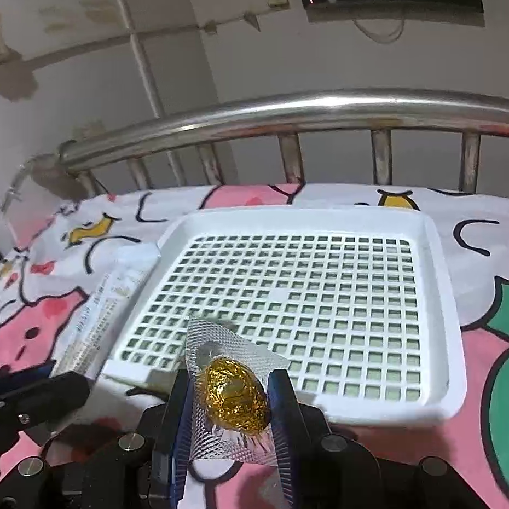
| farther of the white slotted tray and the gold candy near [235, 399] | white slotted tray |
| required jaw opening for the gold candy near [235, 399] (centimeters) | 2 |
